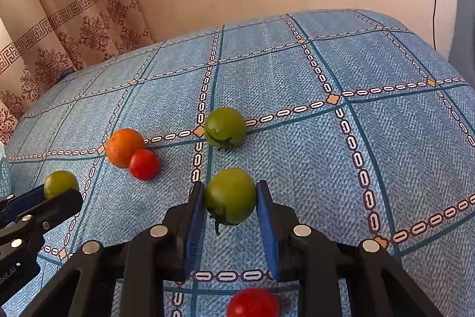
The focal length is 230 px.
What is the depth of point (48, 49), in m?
0.475
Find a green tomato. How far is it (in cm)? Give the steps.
Position in the image: (231, 193)
Endpoints: (220, 171), (241, 222)
Apparent size = sqrt((241 - 220)**2 + (222 - 171)**2) = 55 px
Actual size ~ 2.8 cm
Distance = focal length * actual size / apparent size = 230 * 2.8 / 55 = 11.7 cm
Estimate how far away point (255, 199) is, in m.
0.112
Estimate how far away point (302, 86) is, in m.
0.215
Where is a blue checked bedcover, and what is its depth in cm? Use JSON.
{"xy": [369, 136], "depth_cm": 15.3}
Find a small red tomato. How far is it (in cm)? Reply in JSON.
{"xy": [254, 310], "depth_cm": 8.6}
